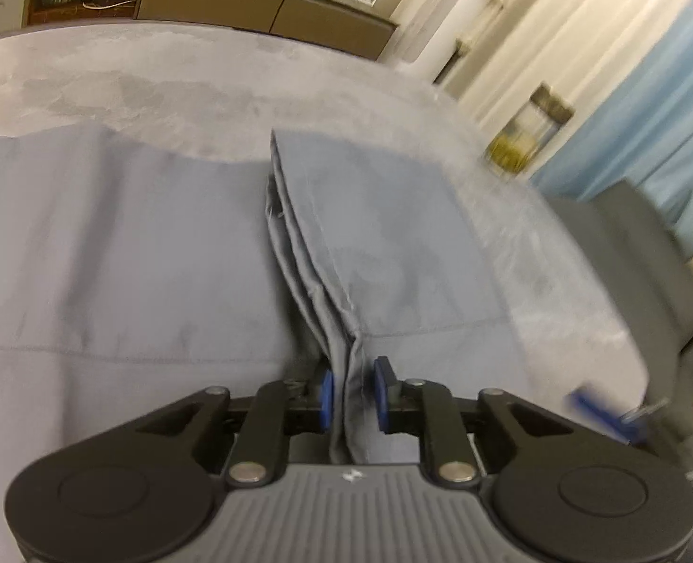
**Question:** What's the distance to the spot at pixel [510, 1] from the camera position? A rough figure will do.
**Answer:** The spot at pixel [510, 1] sits about 1.2 metres away.

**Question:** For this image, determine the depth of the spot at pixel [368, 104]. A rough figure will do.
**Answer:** I'd estimate 0.4 metres.

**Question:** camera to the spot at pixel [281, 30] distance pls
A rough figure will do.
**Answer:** 1.2 metres from the camera.

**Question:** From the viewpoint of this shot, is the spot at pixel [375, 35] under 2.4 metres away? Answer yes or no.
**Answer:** yes

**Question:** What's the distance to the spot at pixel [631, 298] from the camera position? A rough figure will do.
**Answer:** 0.7 metres from the camera.

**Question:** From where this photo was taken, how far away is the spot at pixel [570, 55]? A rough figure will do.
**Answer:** I'd say 1.1 metres.

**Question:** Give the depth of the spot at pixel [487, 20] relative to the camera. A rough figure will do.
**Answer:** Maybe 1.4 metres.

